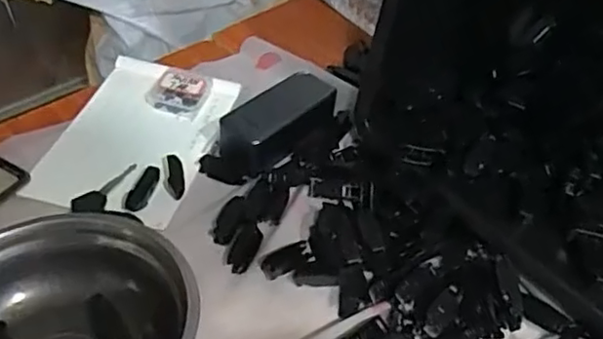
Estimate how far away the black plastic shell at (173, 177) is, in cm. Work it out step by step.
Edge pixels: (174, 154), (175, 199)
Real size ~ 4.4 cm
Size in the image = sqrt((175 - 174)**2 + (199 - 154)**2) = 45 px
Focal length ~ 610 px
Depth = focal length * real size / size in the image = 610 * 4.4 / 45 = 59.6 cm
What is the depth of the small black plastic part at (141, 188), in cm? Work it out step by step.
Edge pixels: (153, 166), (131, 211)
Real size ~ 4.8 cm
Size in the image = sqrt((153 - 131)**2 + (211 - 166)**2) = 50 px
Depth = focal length * real size / size in the image = 610 * 4.8 / 50 = 58.6 cm
